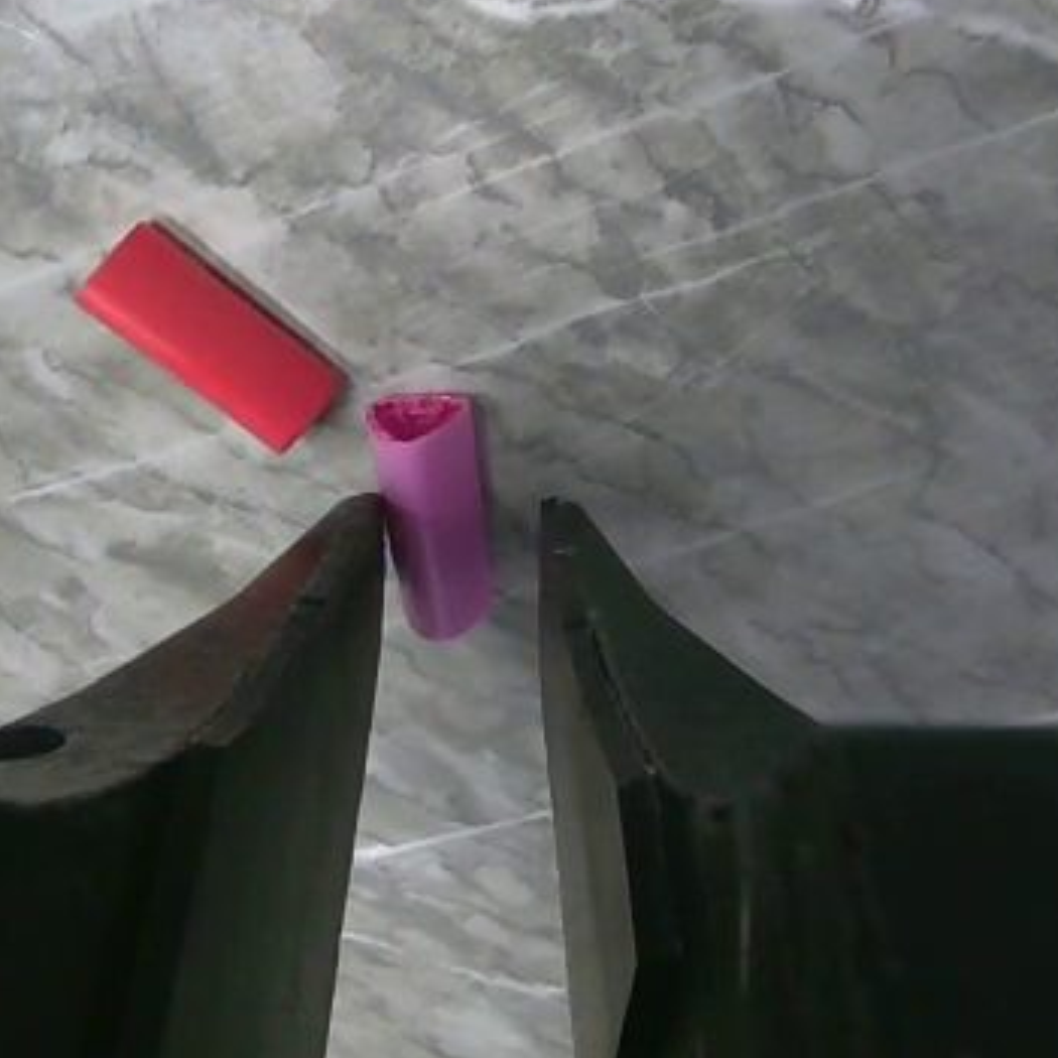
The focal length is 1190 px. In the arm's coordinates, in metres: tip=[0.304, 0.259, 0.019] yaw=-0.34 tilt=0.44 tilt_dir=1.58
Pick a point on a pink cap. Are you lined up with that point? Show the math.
Pink cap: pixel (418, 430)
Where the gripper would land: (454, 527)
Gap right in the picture: about -0.004 m
Gap up in the picture: about 0.014 m
Picture right, in the arm's axes = (cos(yaw), sin(yaw)) = (cos(-0.34), sin(-0.34)) = (0.943, -0.333)
Picture up, in the arm's axes = (-sin(yaw), cos(yaw)) = (0.333, 0.943)
Move = gap right * picture right + gap up * picture up = -0.004 * (0.943, -0.333) + 0.014 * (0.333, 0.943) = (0.001, 0.015) m
Goal = tip + move = (0.304, 0.259) + (0.001, 0.015) = (0.305, 0.274) m
Length of the move = sqrt(0.001^2 + 0.015^2) = 0.015 m
Lined up (within 0.02 m)? 0.015 < 0.02, so yes
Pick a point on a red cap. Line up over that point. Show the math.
Red cap: pixel (155, 294)
Where the gripper would land: (454, 527)
Gap right in the picture: about -0.034 m
Gap up in the picture: about 0.031 m
Picture right, in the arm's axes = (cos(yaw), sin(yaw)) = (cos(-0.34), sin(-0.34)) = (0.943, -0.333)
Picture up, in the arm's axes = (-sin(yaw), cos(yaw)) = (0.333, 0.943)
Move = gap right * picture right + gap up * picture up = -0.034 * (0.943, -0.333) + 0.031 * (0.333, 0.943) = (-0.022, 0.041) m
Goal = tip + move = (0.304, 0.259) + (-0.022, 0.041) = (0.282, 0.300) m
Length of the move = sqrt((-0.022)^2 + 0.041^2) = 0.047 m
Lined up before the move (within 0.02 m)? 0.047 >= 0.02, so no
